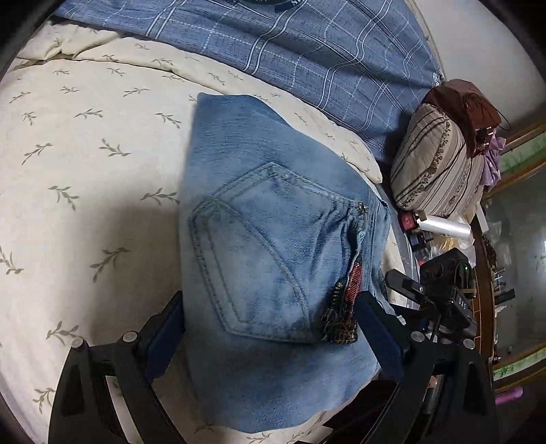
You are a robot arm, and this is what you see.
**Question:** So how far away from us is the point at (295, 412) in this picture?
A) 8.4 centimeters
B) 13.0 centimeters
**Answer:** A

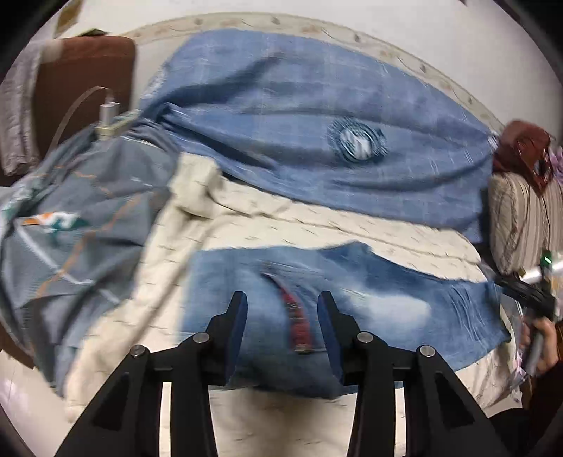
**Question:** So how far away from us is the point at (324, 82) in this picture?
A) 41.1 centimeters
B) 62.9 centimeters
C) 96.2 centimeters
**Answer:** A

